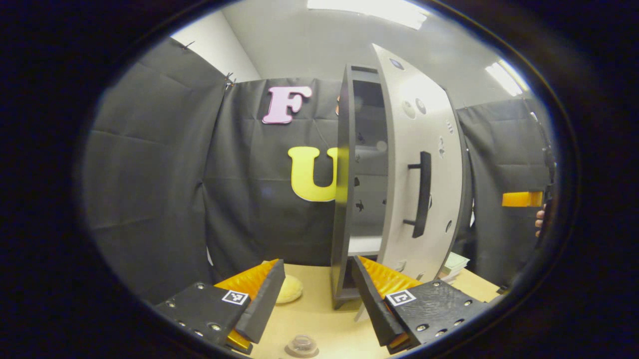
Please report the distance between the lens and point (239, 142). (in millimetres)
832
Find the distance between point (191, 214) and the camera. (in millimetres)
642
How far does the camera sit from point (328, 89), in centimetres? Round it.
96
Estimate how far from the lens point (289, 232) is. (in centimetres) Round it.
79
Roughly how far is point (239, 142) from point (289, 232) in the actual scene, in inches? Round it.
26
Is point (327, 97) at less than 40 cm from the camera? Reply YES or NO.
NO
